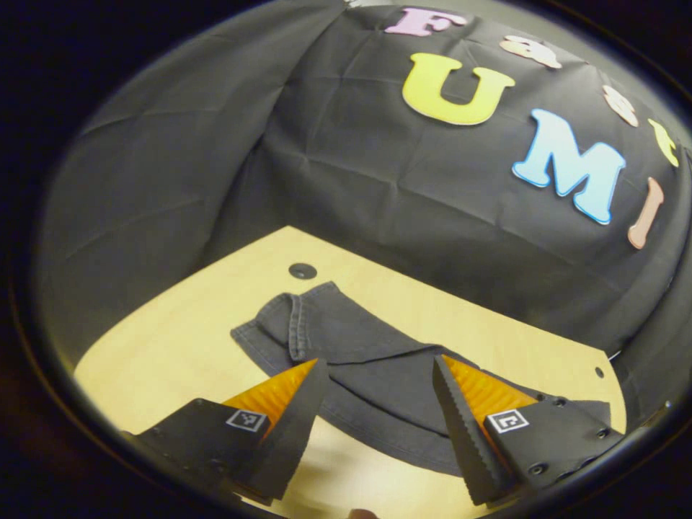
1. Camera-to-spot at (414, 138) range, in centimeters? Just the number.
56.9
2. camera to the jeans located at (377, 375) distance pls
Report lengths in centimeters. Just the number.
28.5
3. Distance of the jeans located at (377, 375) relative to the spot at (344, 94), in centimeters? Just the number.
88.1
4. Need depth of the cuffs located at (294, 324) from the camera. Report lengths in centimeters. Just the number.
34.3
5. What depth would a depth sensor at the camera report for the spot at (451, 404), in centimeters? Just the number.
8.0
6. What's the spatial distance between the cuffs located at (294, 324) and the spot at (414, 138), in centimeters? Just the number.
62.7
7. In terms of depth, which comes first from the camera: the spot at (422, 228) or the spot at (518, 347)?
spot at (518, 347)
